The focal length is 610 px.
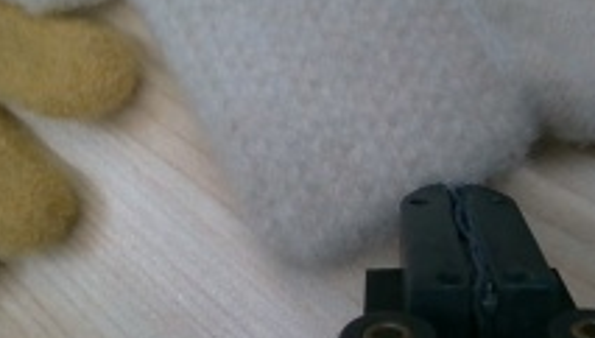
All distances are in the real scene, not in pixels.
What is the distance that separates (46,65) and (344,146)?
0.191 feet

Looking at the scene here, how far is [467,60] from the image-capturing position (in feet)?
0.364

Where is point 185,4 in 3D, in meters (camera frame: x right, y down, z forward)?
(-0.021, -0.033, 0.127)

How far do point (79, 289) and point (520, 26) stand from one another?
0.101 metres

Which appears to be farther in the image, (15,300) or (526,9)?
(15,300)

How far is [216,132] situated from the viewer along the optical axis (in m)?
0.122

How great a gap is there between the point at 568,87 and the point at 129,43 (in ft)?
0.291

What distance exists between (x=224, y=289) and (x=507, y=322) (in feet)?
0.214

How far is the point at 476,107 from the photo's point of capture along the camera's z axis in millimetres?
110

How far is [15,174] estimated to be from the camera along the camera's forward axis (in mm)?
125

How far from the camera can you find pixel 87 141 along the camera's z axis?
13.3 centimetres

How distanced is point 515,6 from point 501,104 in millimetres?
19

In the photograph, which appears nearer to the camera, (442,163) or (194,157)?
(442,163)

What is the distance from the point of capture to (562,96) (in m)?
0.106

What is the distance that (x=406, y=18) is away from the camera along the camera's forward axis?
11.5 centimetres

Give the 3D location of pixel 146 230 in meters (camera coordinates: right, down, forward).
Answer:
(-0.029, 0.012, 0.127)

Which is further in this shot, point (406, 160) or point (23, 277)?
point (23, 277)

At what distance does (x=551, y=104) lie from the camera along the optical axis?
4.23 inches

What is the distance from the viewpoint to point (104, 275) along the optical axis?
0.128 m

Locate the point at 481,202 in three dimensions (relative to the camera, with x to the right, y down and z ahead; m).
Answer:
(0.029, 0.005, 0.092)
